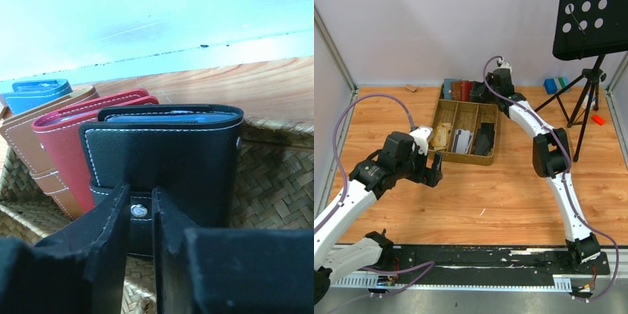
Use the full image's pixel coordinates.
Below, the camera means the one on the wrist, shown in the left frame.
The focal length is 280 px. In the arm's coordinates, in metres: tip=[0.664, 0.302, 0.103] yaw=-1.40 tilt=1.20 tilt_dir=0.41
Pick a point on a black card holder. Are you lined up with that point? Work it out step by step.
Black card holder: pixel (165, 150)
Going straight down, the gripper lands at: (140, 189)
Offset right in the image ≈ 0.024 m
Offset up in the image ≈ 0.014 m
Image right, in the arm's axes = (cos(yaw), sin(yaw)) = (cos(-1.40), sin(-1.40)) = (0.170, -0.985)
Image up, in the arm's axes = (-sin(yaw), cos(yaw)) = (0.985, 0.170)
Move = offset right · image right + offset up · image up = 0.024 · (0.170, -0.985) + 0.014 · (0.985, 0.170) = (0.018, -0.021) m
New position = tip + move = (0.664, 0.302) + (0.018, -0.021) = (0.682, 0.281) m
Distance to move = √(0.018² + (-0.021)²) = 0.028 m
Lined up (within 0.02 m)? 0.028 ≥ 0.02, so no
